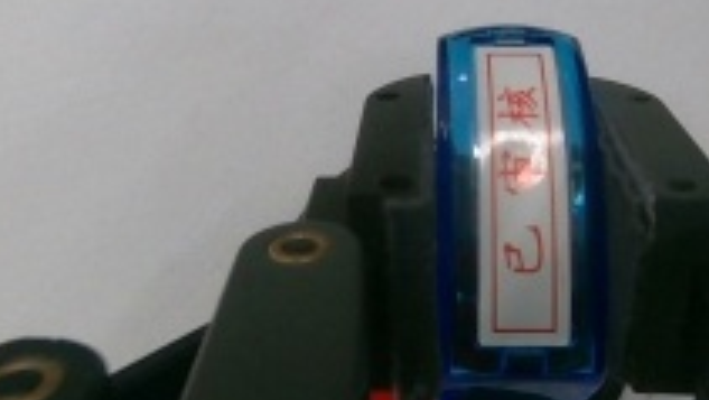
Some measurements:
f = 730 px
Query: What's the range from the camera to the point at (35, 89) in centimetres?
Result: approximately 18.3 cm
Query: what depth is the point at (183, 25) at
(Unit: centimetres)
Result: approximately 18.4 cm
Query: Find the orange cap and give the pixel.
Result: not found
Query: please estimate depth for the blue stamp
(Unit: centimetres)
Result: approximately 9.6 cm
